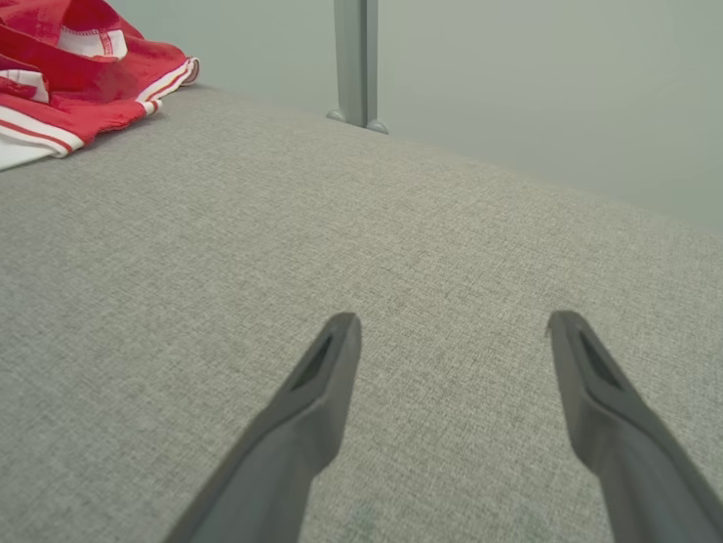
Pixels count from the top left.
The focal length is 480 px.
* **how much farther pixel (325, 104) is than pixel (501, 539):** 65.2 centimeters
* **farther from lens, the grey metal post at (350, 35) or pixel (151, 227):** the grey metal post at (350, 35)
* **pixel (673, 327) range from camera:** 18.4 centimeters
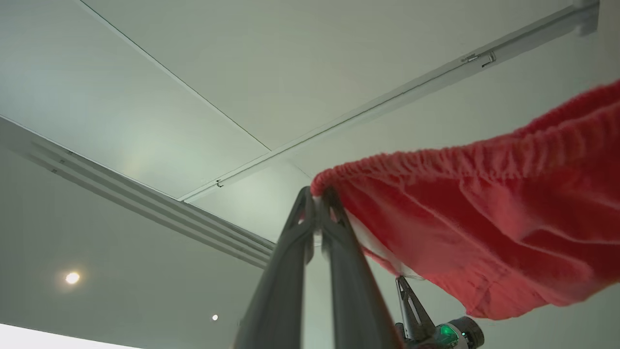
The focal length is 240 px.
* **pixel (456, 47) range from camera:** 60.6 centimeters
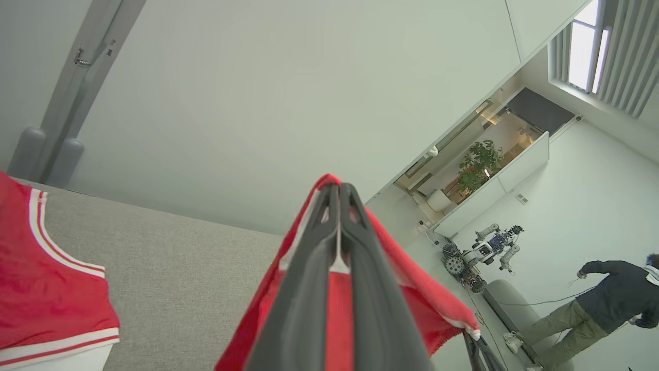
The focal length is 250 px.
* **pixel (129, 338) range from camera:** 26.6 centimeters
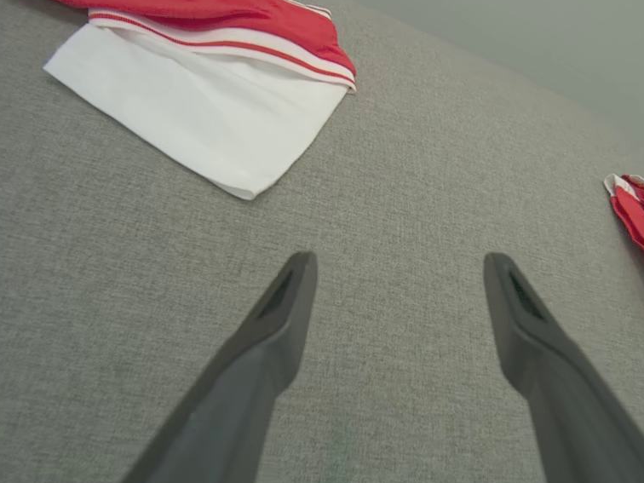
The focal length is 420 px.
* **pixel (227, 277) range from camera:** 18.4 centimeters
